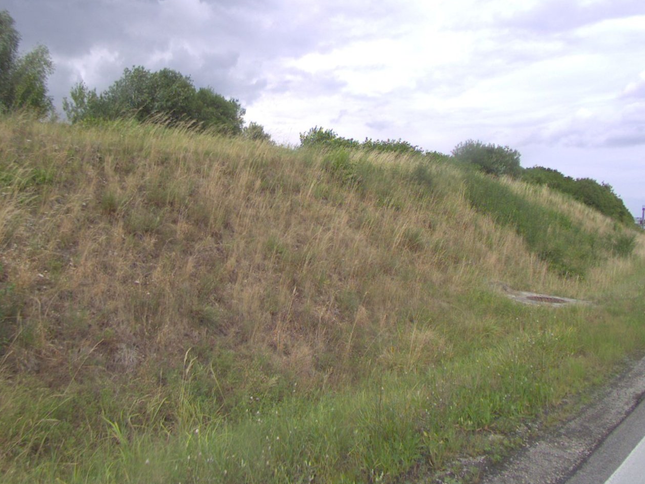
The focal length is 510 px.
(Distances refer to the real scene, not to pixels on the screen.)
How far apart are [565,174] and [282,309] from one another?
77.6 meters

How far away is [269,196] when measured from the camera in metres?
10.5

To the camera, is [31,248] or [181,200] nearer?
[31,248]

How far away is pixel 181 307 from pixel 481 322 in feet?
17.6

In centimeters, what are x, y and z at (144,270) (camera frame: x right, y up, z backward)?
(-242, -37, -666)

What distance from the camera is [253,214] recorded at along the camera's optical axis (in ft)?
31.3

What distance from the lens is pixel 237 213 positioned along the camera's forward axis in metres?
9.09

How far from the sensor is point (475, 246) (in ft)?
48.2

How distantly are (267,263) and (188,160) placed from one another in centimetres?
331

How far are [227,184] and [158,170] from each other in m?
1.44

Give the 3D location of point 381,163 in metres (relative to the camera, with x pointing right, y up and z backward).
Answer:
(1.91, 2.48, -17.00)

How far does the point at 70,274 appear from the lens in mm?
5986

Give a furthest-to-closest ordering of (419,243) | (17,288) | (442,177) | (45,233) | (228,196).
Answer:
(442,177), (419,243), (228,196), (45,233), (17,288)

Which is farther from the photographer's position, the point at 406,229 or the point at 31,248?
the point at 406,229

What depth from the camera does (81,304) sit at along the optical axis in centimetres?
570

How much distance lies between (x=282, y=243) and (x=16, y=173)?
436 centimetres

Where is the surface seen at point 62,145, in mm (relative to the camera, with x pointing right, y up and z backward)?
(-4436, 1584, -8200)

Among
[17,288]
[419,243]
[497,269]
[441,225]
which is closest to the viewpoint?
[17,288]

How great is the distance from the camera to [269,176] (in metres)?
11.6

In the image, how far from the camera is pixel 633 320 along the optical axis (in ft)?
28.2

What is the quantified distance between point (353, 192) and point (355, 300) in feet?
16.8

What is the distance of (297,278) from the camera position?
27.6ft
